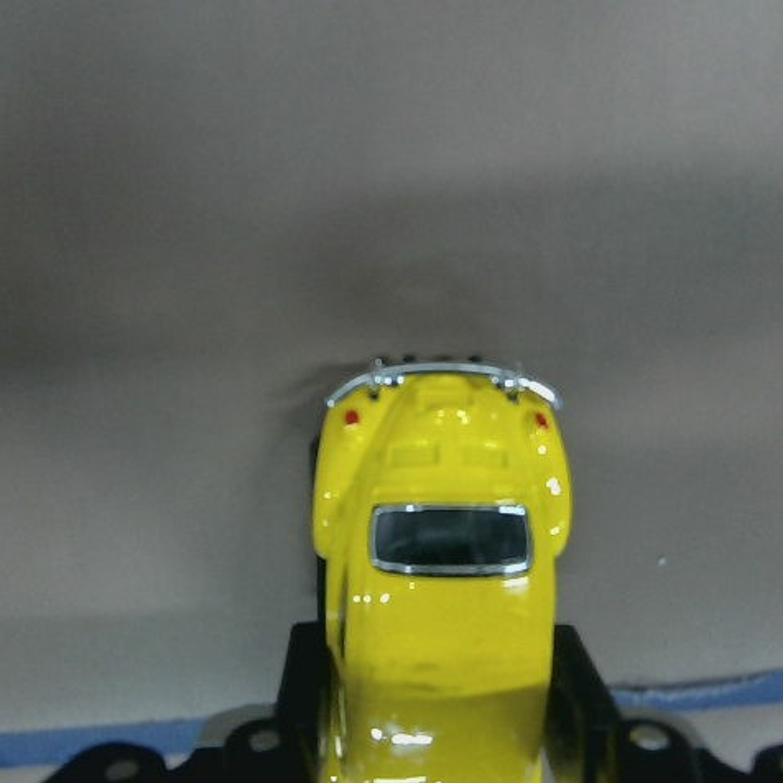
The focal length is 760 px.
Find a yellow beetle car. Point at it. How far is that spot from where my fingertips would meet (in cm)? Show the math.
Where the fingertips would meet: at (430, 670), depth ≈ 16.0 cm
Yellow beetle car: at (441, 497), depth ≈ 13.0 cm
Forward = object depth - fingertip depth = 13.0 - 16.0 = -3.0 cm
Right of the fingertips ≈ 0.0 cm
Down from the fingertips ≈ -4.1 cm
Distance = sqrt(forward^2 + right^2 + down^2) = sqrt((-3.0)^2 + 0.0^2 + (-4.1)^2) = 5.1 cm
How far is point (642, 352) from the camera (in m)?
0.152
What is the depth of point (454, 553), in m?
0.130
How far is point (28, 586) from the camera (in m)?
0.164
